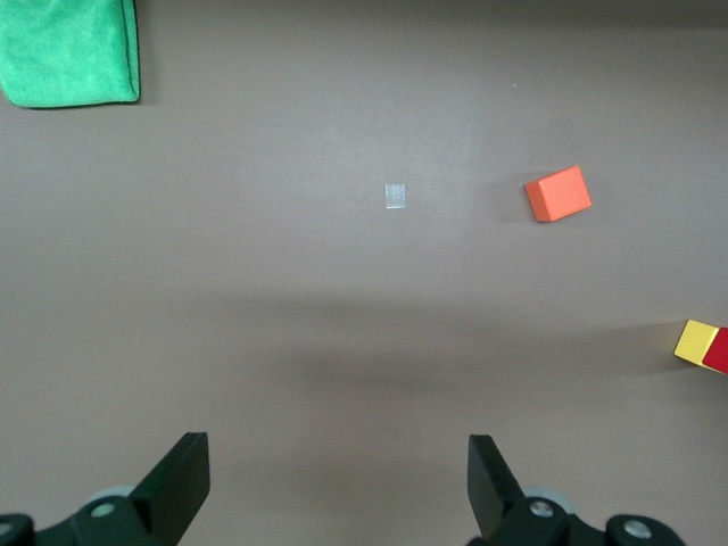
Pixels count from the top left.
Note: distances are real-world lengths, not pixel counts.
### Next, the distance between point column 683, row 101 and point column 182, row 51. Use a full sentence.
Measured in 3D, the distance from point column 683, row 101 to point column 182, row 51 is 0.611 m.

### Depth estimate for point column 182, row 51, please. Use a full sentence.
The distance from the camera to point column 182, row 51 comes out to 0.532 m.

### please estimate depth for point column 683, row 101
Use a full sentence.
Point column 683, row 101 has a depth from the camera of 0.530 m.

### Camera distance of point column 331, row 499? Use a full sentence.
From the viewpoint of this photo, point column 331, row 499 is 0.608 m away.

### How far does point column 571, row 39 lie from the point of view of this shot? Use a full sentence.
The distance between the lens and point column 571, row 39 is 0.523 m.

### the depth at point column 339, row 506? Use a full sentence.
The picture puts point column 339, row 506 at a depth of 0.610 m.

### Is distance camera to point column 645, row 279 smaller than 0.4 m?
Nope.

